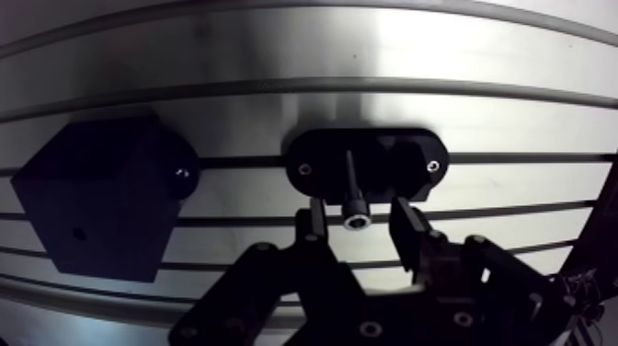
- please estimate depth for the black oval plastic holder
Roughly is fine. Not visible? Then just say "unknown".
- roughly 20 cm
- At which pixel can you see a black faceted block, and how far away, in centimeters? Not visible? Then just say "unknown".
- (x=101, y=207), 16 cm
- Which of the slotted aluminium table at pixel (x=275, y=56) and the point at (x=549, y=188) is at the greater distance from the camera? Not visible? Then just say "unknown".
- the point at (x=549, y=188)
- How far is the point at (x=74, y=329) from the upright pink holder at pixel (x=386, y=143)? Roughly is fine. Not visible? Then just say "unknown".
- unknown
